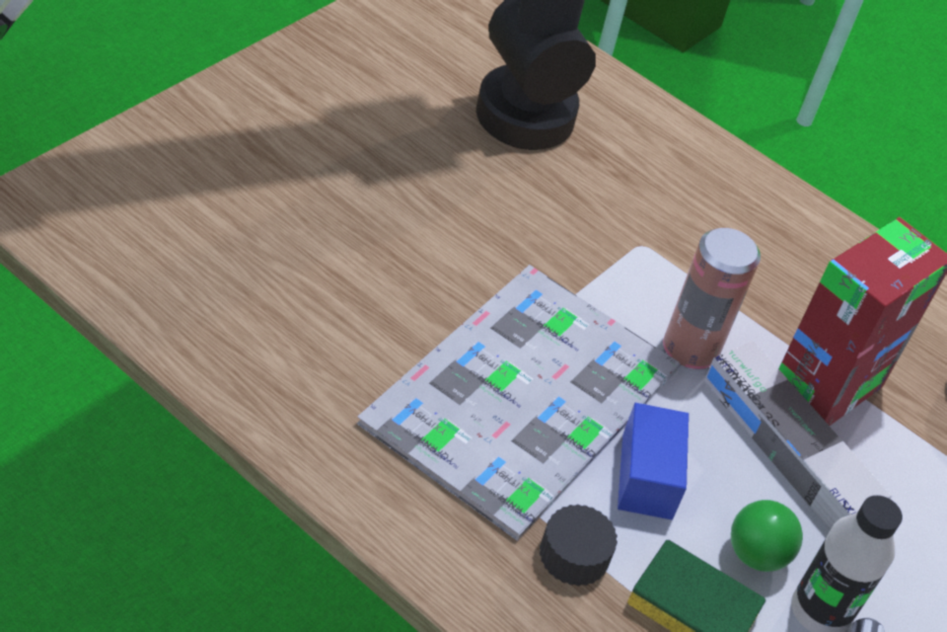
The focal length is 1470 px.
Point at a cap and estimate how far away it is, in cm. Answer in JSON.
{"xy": [578, 544], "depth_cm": 113.6}
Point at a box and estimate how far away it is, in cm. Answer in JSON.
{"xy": [863, 318], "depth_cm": 118.5}
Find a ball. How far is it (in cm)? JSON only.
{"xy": [766, 535], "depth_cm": 114.2}
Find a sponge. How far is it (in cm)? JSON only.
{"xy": [692, 594], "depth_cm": 112.7}
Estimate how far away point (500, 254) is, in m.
1.377
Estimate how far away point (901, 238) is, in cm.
121.8
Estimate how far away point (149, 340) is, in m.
1.245
